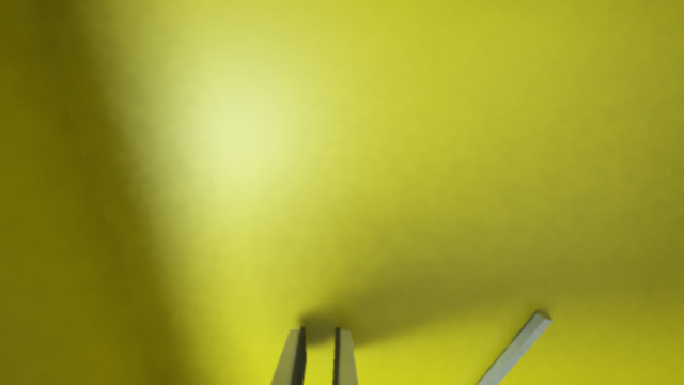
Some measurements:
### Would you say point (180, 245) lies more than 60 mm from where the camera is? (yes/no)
Yes

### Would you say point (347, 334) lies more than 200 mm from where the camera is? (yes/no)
No

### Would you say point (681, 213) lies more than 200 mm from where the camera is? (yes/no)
No

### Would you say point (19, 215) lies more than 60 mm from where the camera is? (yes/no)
Yes

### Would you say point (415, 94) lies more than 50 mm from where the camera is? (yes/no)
Yes

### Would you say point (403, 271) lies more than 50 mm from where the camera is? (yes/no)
Yes

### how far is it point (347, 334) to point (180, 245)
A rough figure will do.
It's about 61 mm.

